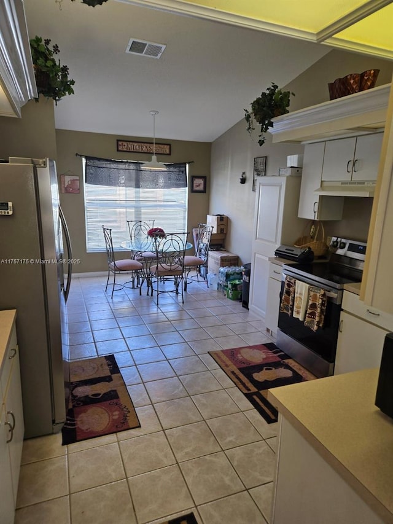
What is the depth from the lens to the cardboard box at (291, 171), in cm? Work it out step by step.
Opposite edges: (278, 171), (302, 171)
Real size parallel to the image plane ≈ 25.3 cm
Size in the image = 302 − 278 = 24 px
Focal length ≈ 330 px
Distance = focal length × real size / size in the image = 330 × 25.3 / 24 = 347.9 cm
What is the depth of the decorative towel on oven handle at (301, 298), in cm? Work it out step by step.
Opposite edges: (302, 281), (299, 320)
Real size parallel to the image plane ≈ 35.2 cm
Size in the image = √((302 − 299)² + (320 − 281)²) = 39 px
Distance = focal length × real size / size in the image = 330 × 35.2 / 39 = 297.8 cm
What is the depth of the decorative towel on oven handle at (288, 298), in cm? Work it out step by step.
Opposite edges: (289, 276), (285, 314)
Real size parallel to the image plane ≈ 36.7 cm
Size in the image = √((289 − 285)² + (314 − 276)²) = 38 px
Distance = focal length × real size / size in the image = 330 × 36.7 / 38 = 318.7 cm
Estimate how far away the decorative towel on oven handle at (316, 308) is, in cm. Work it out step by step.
Opposite edges: (319, 288), (312, 330)
Real size parallel to the image plane ≈ 37.1 cm
Size in the image = √((319 − 312)² + (330 − 288)²) = 43 px
Distance = focal length × real size / size in the image = 330 × 37.1 / 43 = 284.7 cm
